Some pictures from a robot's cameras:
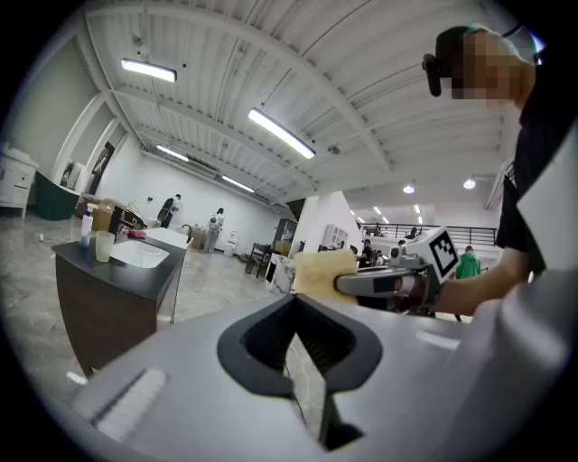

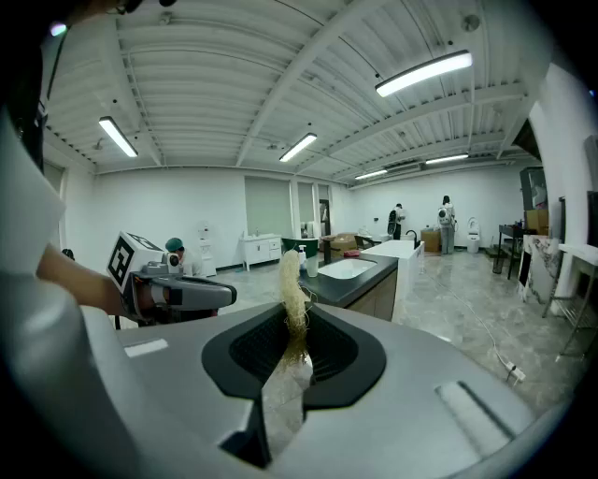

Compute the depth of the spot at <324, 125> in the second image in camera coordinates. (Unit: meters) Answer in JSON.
{"value_m": 2.3}
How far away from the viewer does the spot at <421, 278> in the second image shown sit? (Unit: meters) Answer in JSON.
{"value_m": 2.0}
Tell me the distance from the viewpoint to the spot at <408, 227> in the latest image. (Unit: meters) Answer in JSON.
{"value_m": 4.2}
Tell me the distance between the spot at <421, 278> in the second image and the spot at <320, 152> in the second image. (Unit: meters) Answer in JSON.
{"value_m": 3.4}
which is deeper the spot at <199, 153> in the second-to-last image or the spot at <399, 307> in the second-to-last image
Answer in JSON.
{"value": "spot at <199, 153> in the second-to-last image"}
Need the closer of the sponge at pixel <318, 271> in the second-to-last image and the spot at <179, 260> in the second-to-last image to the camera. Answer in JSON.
{"value": "sponge at pixel <318, 271> in the second-to-last image"}
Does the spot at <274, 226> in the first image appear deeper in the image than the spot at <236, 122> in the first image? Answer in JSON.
{"value": true}
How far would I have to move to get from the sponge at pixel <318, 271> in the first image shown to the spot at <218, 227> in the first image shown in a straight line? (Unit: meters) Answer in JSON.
{"value_m": 4.5}
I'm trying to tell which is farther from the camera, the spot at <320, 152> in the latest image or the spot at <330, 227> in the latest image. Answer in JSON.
{"value": "spot at <330, 227> in the latest image"}
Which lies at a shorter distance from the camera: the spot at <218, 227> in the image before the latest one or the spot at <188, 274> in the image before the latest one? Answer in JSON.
{"value": "spot at <188, 274> in the image before the latest one"}
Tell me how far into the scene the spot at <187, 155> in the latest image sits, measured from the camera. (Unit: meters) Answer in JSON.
{"value_m": 2.6}
